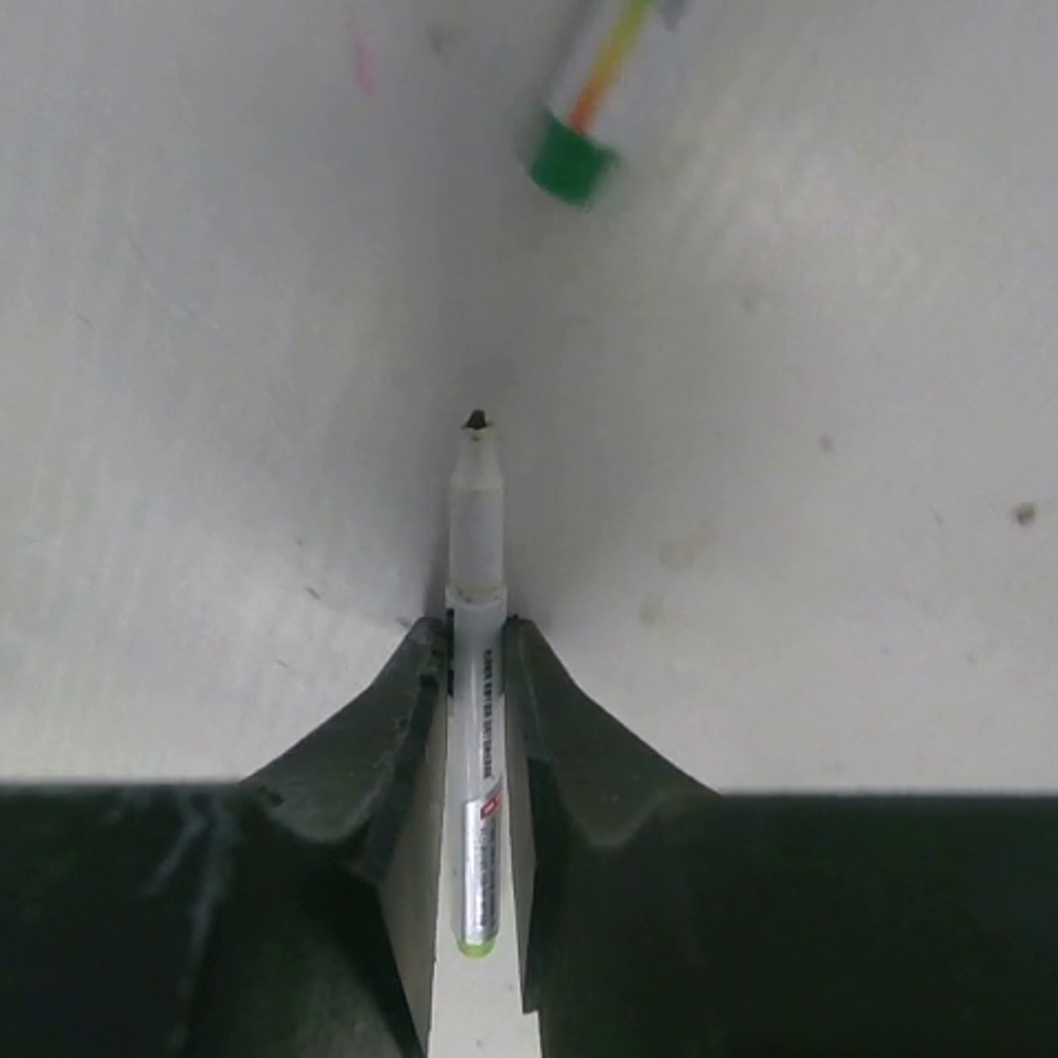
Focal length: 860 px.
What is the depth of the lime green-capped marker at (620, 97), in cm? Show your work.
Actual size ≈ 1.1 cm
Edge pixels: (563, 72), (652, 112)
Size in the image = sqrt((652 - 563)^2 + (112 - 72)^2) = 98 px
Depth = focal length * actual size / size in the image = 860 * 1.1 / 98 = 9.7 cm
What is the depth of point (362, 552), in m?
0.142
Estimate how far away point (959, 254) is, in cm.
11.2
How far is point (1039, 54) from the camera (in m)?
0.099
